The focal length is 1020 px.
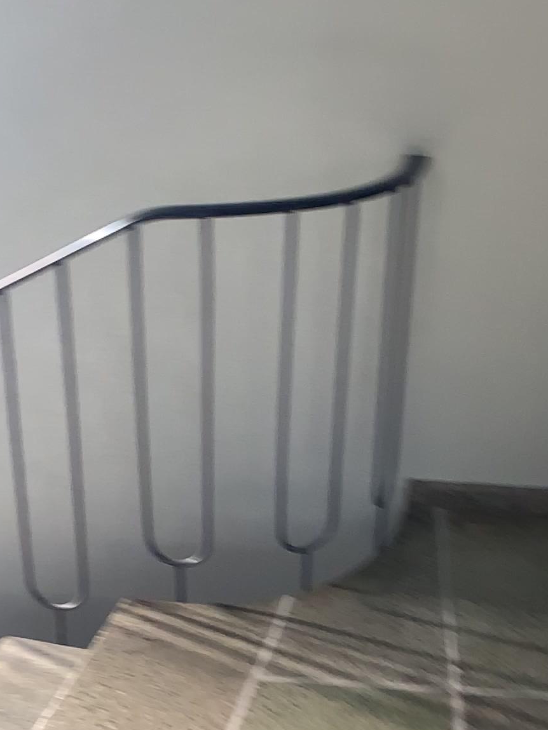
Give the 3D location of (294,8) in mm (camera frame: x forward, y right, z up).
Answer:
(2212, 43, 766)

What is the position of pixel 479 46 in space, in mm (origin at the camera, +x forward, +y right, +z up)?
(2199, 443, 686)

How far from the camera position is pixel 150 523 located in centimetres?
279

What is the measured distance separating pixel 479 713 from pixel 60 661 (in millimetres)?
970

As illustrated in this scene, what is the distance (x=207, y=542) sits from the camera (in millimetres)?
2794

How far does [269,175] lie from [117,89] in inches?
15.4

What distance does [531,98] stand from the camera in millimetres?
2232

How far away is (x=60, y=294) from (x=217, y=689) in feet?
3.50

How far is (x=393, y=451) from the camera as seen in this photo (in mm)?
2615

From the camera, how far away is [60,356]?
263 cm

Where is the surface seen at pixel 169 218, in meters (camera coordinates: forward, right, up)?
(2.17, -0.22, 0.31)

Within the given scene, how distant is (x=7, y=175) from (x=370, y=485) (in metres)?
1.19

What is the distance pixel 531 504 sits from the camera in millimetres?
2623

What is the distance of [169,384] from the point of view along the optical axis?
8.60ft

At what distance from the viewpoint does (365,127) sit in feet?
7.55

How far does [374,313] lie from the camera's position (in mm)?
2479
